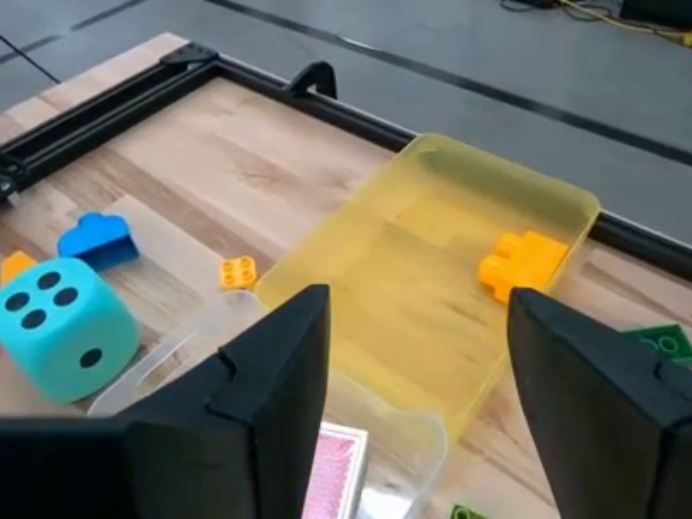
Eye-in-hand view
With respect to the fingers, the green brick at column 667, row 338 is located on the right.
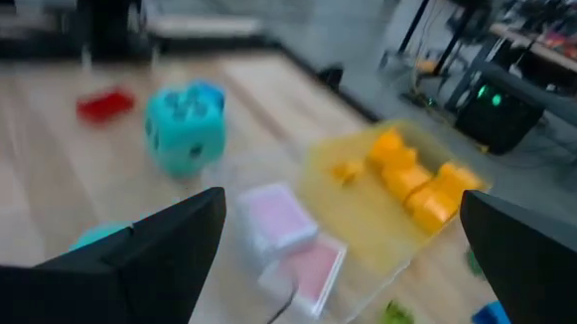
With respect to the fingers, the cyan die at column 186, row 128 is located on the left.
